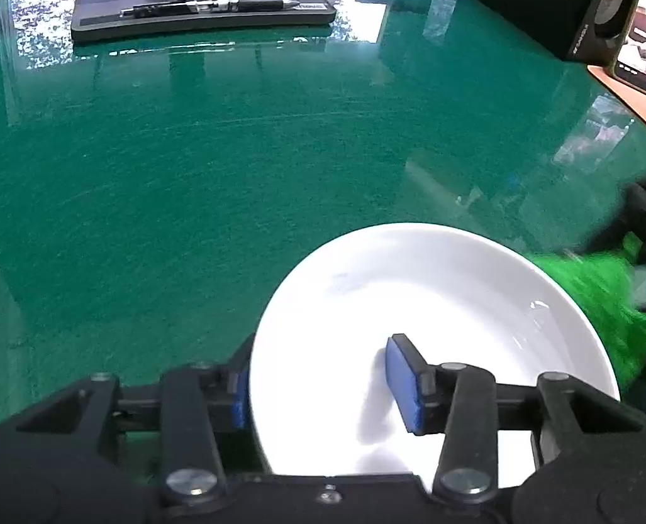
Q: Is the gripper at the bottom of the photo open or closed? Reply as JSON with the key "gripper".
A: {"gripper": "open"}
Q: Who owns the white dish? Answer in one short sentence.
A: I can't tell from the photo who owns it.
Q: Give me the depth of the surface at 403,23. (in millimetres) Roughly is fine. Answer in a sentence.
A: From the viewpoint of this photo, the surface at 403,23 is 398 mm away.
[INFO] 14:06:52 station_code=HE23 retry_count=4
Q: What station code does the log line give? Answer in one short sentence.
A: The station code is HE23.
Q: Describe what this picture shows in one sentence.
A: A black gripper with blue pads has its fingers on either side of the rim of a round white dish on a shiny green surface, with something bright green and fuzzy at the right and a few dark items at the far edge.
